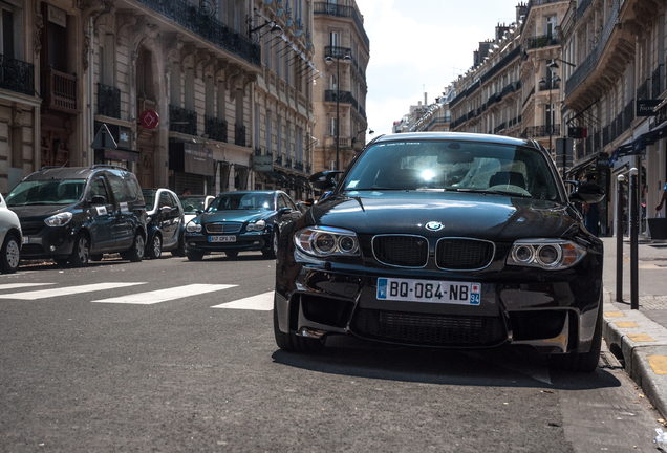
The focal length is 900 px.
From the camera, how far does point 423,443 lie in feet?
11.4

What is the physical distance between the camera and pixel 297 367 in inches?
194

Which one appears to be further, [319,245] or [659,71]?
[659,71]

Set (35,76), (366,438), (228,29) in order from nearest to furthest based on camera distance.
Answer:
(366,438), (35,76), (228,29)

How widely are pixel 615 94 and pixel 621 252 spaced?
2913 cm

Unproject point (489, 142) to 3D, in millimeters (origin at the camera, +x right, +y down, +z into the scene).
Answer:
(1133, -614, 6582)

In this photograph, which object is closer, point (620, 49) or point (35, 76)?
point (35, 76)

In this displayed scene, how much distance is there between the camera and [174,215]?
20.2m

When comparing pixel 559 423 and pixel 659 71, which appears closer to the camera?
pixel 559 423

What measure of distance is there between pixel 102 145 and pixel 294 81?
33.9 metres

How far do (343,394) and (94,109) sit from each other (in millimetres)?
22563

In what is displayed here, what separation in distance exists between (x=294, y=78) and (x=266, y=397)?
161ft

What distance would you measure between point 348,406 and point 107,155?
70.8 feet

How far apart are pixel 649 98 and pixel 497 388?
23.6 meters

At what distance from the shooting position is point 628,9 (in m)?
27.4

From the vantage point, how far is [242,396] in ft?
13.6

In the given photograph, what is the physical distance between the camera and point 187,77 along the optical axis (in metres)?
33.4

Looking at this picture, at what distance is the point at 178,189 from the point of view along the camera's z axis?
32.6 metres

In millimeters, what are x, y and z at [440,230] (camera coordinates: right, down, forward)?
(570, 19, 4797)

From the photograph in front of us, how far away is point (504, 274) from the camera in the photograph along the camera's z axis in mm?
4668

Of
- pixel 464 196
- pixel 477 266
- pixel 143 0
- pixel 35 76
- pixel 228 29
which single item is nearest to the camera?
pixel 477 266

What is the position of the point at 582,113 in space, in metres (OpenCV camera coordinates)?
(11.86, -5.37, 43.06)

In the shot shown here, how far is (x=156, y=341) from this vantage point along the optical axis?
227 inches
